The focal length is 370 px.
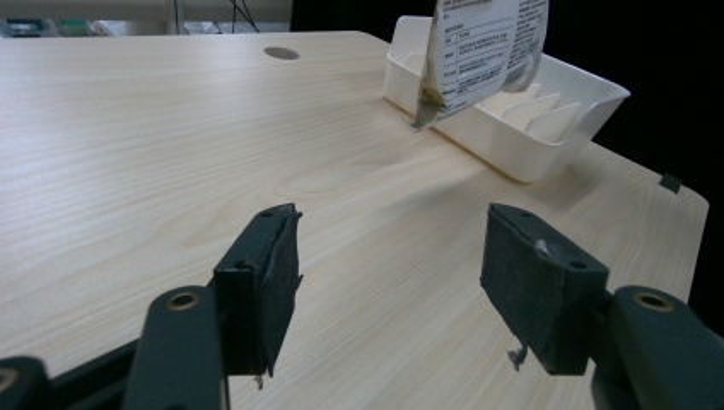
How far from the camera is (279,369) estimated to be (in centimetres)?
17.7

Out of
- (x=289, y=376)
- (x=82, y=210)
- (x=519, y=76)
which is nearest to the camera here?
(x=289, y=376)

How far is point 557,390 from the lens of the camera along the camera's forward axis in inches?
7.89

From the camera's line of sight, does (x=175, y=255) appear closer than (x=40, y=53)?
Yes

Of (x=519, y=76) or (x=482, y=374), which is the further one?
(x=519, y=76)

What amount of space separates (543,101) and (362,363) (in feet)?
1.130

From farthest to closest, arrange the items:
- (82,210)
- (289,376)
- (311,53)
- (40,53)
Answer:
(311,53)
(40,53)
(82,210)
(289,376)

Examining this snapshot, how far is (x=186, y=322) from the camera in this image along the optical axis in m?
0.061

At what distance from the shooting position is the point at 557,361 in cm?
7.3

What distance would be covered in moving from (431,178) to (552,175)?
0.156 meters

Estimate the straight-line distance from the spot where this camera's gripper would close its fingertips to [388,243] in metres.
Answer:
0.150

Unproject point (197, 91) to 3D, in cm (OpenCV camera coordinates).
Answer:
(-16.8, -11.6, 37.7)

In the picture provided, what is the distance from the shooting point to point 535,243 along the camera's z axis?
3.13 inches

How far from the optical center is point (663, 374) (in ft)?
0.163

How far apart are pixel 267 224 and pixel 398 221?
0.669 feet

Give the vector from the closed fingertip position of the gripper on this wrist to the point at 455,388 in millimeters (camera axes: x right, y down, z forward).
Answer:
(38, 86, 75)

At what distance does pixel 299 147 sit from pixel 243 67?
0.613 ft

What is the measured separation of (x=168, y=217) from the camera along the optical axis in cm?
23.6

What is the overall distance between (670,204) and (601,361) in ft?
1.498

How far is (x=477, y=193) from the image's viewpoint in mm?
339

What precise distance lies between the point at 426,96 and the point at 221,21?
6.886ft

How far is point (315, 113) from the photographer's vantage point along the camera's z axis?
395mm

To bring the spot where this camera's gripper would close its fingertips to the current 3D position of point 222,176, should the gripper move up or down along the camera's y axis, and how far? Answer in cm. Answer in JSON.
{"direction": "up", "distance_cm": 2.9}

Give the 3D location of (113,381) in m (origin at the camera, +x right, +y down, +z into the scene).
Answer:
(-0.042, 0.030, 0.062)

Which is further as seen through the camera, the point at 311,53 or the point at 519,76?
the point at 311,53

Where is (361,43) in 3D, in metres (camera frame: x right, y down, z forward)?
(-0.002, -0.286, 0.654)

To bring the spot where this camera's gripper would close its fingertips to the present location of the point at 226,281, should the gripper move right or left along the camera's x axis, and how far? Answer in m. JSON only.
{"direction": "left", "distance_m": 0.035}
